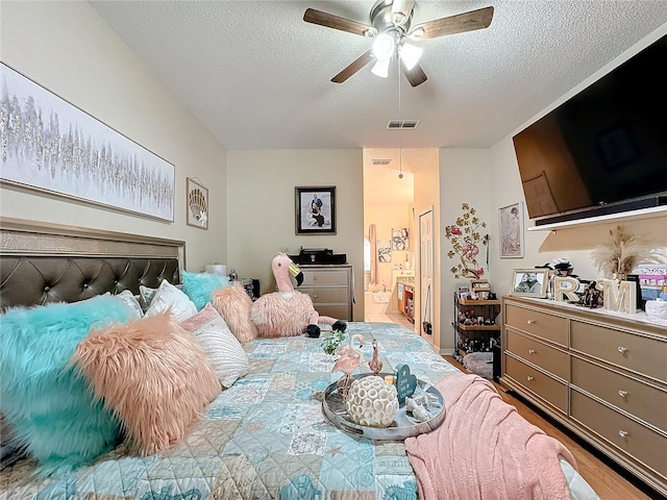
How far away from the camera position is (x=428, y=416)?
1.03 metres

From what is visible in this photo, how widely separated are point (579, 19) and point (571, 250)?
1.71 metres

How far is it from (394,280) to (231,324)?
19.6 feet

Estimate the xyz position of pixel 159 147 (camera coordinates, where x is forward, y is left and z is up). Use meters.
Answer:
(2.39, 1.30, 0.77)

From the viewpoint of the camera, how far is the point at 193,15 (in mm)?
1758

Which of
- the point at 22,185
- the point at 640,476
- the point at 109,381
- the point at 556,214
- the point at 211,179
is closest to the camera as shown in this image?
the point at 109,381

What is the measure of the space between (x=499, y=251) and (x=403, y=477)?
3561mm

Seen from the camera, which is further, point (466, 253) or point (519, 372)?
point (466, 253)

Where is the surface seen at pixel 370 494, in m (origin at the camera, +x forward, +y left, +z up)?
(0.80, -0.09, -0.61)

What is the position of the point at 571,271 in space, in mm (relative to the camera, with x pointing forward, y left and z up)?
(2648, -1978, -177)

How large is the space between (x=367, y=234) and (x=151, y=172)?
5945 mm

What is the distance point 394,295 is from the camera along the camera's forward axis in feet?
24.6

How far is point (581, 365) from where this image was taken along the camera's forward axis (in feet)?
6.84

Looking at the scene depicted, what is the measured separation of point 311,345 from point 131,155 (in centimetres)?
165

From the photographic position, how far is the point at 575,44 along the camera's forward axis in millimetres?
2033

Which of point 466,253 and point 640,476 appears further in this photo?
point 466,253

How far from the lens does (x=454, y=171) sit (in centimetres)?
408

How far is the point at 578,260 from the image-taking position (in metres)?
2.62

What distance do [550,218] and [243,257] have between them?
3.36 metres

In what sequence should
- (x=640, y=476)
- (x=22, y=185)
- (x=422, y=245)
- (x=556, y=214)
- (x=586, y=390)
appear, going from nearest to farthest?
(x=22, y=185) < (x=640, y=476) < (x=586, y=390) < (x=556, y=214) < (x=422, y=245)

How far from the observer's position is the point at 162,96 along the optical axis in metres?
2.42

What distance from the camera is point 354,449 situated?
2.99 ft

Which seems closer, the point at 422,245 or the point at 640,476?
the point at 640,476
